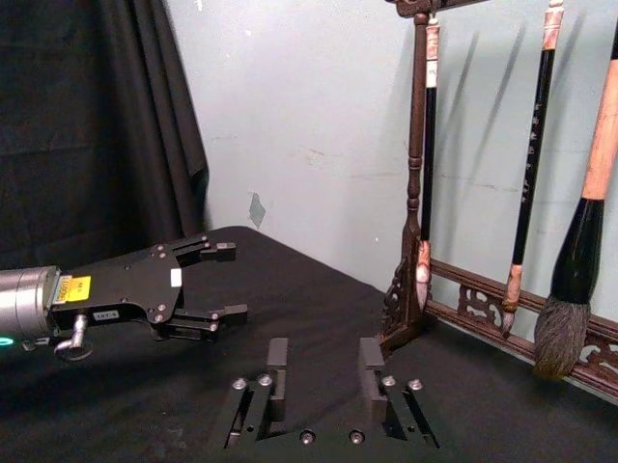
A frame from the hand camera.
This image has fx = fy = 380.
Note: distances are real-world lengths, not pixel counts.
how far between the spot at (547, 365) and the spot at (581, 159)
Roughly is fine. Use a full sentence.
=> A string stretched from the spot at (547, 365) to the spot at (581, 159) would measure 164 mm.
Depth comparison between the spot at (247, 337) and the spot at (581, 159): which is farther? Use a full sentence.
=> Seen from the camera, of the spot at (247, 337) and the spot at (581, 159) the further one is the spot at (247, 337).
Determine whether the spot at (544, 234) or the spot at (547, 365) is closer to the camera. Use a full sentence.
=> Looking at the spot at (544, 234) and the spot at (547, 365), what sits nearer the lens is the spot at (547, 365).
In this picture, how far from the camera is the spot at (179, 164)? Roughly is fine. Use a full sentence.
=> The spot at (179, 164) has a depth from the camera of 888 mm.
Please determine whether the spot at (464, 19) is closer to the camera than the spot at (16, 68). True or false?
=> True
